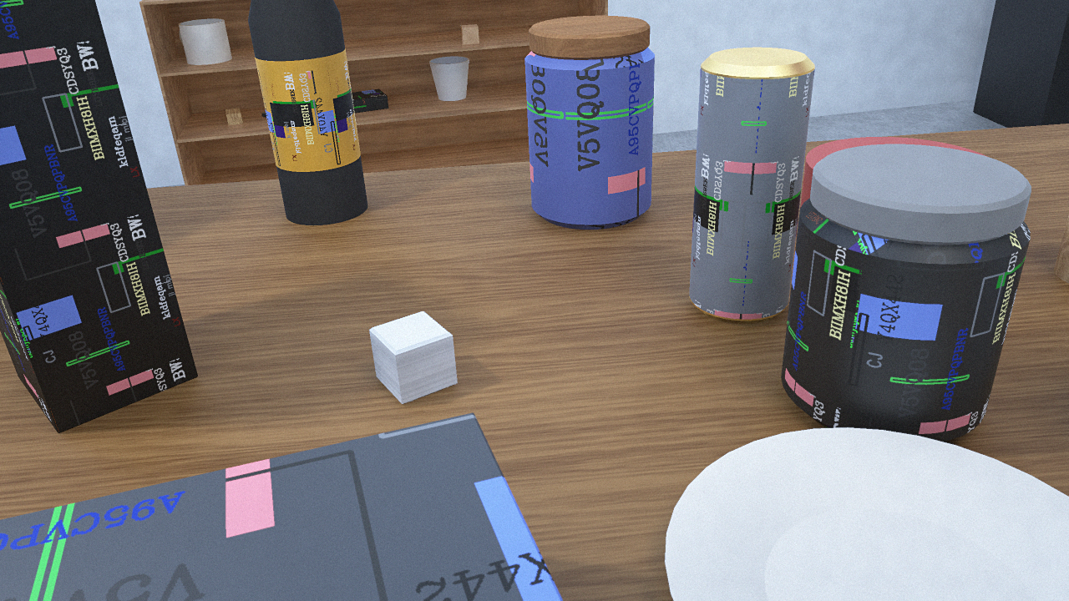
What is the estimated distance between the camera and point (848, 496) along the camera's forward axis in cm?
30.5

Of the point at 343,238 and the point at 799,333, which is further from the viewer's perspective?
the point at 343,238

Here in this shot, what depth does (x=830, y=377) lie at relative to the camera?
33.4cm

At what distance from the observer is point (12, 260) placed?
1.105 feet

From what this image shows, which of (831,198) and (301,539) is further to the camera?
(831,198)

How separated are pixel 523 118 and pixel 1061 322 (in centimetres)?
166.6

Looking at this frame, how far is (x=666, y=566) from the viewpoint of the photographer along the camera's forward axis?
26.5cm

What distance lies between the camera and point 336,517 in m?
0.226

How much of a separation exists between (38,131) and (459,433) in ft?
0.717

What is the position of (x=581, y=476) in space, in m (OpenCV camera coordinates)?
(0.019, 0.071, 0.331)

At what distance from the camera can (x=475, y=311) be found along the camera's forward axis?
0.460 metres

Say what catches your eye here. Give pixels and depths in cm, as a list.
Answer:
- block (413, 356): 37.3 cm

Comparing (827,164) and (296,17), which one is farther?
(296,17)

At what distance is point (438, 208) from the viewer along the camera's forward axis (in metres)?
0.607

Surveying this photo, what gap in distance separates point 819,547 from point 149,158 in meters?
2.703

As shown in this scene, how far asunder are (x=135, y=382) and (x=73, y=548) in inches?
7.24

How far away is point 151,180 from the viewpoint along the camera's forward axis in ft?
8.593

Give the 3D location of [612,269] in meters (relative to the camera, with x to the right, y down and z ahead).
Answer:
(0.048, -0.019, 0.501)
